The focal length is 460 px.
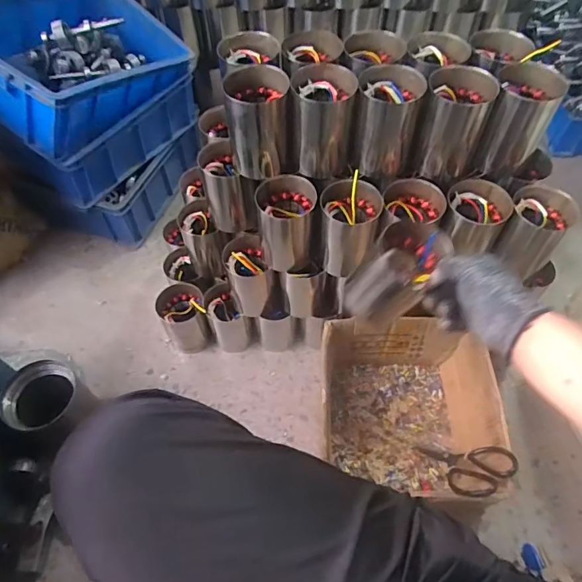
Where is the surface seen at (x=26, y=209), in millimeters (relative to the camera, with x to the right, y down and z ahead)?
(-654, -203, 1133)

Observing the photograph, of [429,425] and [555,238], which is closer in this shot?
[555,238]

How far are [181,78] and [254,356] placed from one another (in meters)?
0.665

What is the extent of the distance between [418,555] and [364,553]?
0.152 feet

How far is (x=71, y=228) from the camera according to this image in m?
1.159

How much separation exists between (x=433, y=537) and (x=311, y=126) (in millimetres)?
532

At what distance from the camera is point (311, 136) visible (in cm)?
67.7

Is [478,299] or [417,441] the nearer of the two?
[478,299]

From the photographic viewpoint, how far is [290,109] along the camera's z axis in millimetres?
642

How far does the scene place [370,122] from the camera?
654mm

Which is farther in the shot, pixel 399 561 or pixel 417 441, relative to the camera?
pixel 417 441

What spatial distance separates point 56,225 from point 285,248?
0.717 meters

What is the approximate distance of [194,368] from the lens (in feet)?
3.146

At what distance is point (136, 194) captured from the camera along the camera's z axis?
3.581 feet

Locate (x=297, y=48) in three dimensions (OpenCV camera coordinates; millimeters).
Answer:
(11, -377, 714)

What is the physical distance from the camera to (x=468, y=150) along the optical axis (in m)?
0.692

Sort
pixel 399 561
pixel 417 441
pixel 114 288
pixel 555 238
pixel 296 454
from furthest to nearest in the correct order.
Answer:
pixel 114 288 > pixel 417 441 > pixel 555 238 > pixel 296 454 > pixel 399 561

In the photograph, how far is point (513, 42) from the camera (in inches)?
27.29

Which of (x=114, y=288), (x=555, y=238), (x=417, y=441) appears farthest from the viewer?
(x=114, y=288)

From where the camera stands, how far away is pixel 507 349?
1.496 ft

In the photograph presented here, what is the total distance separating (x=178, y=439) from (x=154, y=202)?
2.942 feet

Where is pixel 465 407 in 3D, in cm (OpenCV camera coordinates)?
(32.3, 21.6, 85.0)

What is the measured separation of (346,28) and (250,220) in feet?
2.441
